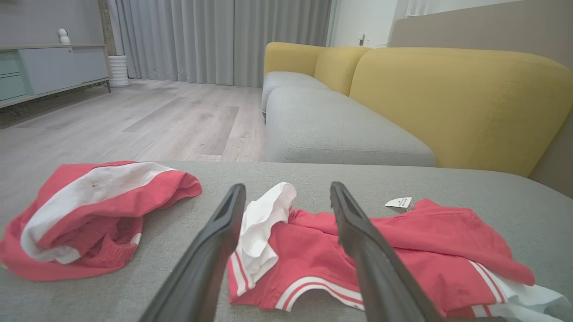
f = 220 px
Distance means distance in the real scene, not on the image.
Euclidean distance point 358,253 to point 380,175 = 42 centimetres
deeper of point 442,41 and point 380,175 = point 442,41
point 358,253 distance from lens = 7 centimetres
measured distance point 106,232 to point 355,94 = 164 centimetres
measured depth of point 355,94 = 157 centimetres
